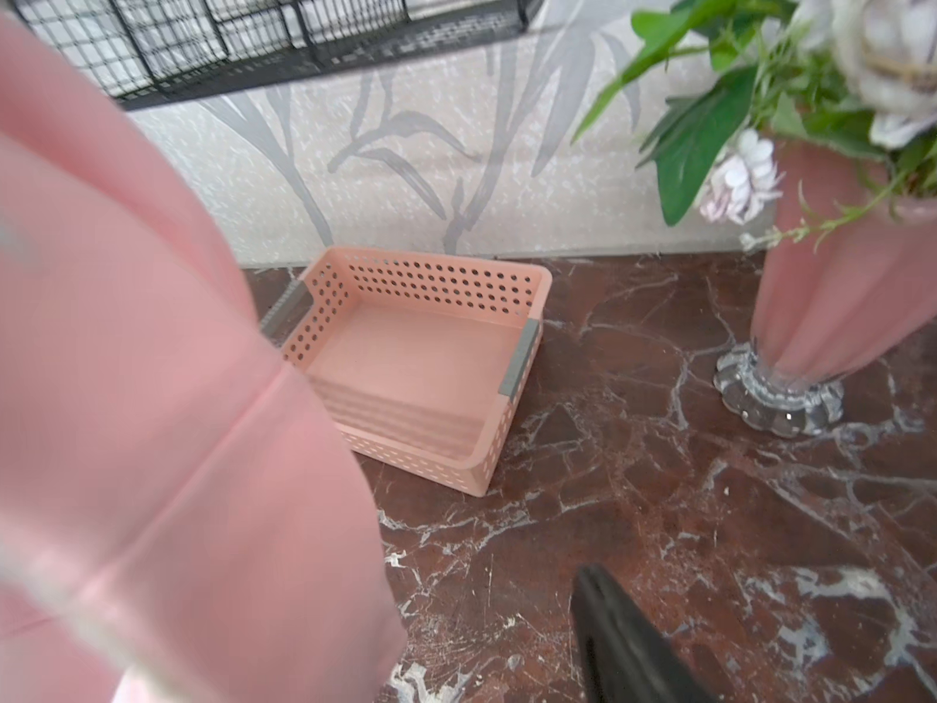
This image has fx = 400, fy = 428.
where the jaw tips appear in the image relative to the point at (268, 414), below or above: below
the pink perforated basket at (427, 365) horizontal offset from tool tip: left by 0.040 meters
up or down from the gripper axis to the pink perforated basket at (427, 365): down
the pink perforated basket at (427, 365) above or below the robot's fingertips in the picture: above
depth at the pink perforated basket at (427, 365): 0.455 meters
